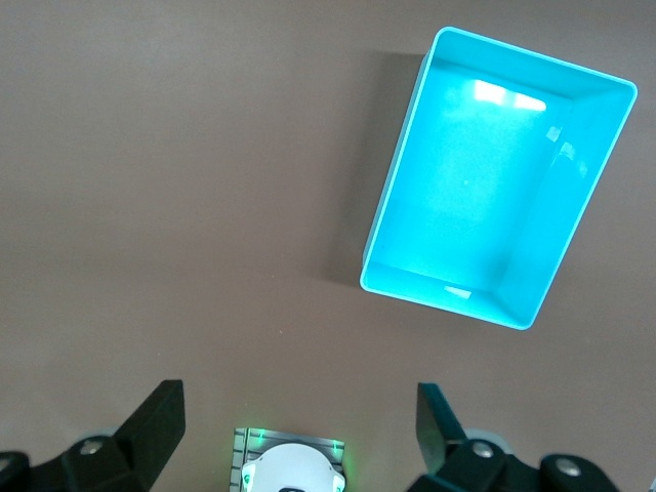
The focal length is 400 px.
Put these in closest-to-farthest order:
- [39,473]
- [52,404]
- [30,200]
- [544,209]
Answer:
[39,473]
[544,209]
[30,200]
[52,404]

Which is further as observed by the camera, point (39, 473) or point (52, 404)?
point (52, 404)

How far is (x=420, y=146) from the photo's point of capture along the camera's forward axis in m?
0.559

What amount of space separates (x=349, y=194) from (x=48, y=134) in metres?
0.437

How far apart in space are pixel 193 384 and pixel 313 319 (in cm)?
24.0

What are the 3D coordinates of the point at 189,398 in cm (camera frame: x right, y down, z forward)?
(-24.3, 25.9, 67.9)

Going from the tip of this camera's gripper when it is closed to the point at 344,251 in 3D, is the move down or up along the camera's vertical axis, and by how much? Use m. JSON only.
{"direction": "up", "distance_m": 0.054}

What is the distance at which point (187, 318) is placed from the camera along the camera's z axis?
0.637 m

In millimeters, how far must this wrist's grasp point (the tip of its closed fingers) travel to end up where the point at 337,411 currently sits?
566

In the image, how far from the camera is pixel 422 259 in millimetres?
606

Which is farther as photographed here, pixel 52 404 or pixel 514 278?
pixel 52 404

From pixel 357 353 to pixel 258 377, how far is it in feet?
0.562

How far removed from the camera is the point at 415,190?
576mm

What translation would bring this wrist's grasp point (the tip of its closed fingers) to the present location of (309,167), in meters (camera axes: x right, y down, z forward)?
(-0.020, -0.174, 0.406)

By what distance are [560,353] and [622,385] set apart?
5.16 inches

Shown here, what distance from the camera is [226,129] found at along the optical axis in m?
0.556

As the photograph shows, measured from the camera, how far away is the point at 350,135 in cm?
55.7

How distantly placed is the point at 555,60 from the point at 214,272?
0.523 metres

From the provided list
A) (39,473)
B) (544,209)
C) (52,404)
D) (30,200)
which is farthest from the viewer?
(52,404)

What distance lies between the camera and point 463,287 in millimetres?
613

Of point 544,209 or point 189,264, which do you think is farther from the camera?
point 189,264

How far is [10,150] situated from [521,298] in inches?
29.64

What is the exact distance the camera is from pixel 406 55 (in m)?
0.528

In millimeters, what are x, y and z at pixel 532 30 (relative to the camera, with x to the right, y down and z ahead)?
(266, -287, 518)

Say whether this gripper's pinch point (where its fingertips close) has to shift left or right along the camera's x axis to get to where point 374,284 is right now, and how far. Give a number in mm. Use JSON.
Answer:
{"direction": "right", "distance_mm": 70}

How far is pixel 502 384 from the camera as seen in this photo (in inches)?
26.18

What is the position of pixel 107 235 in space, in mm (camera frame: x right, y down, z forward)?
(-340, -19, 600)
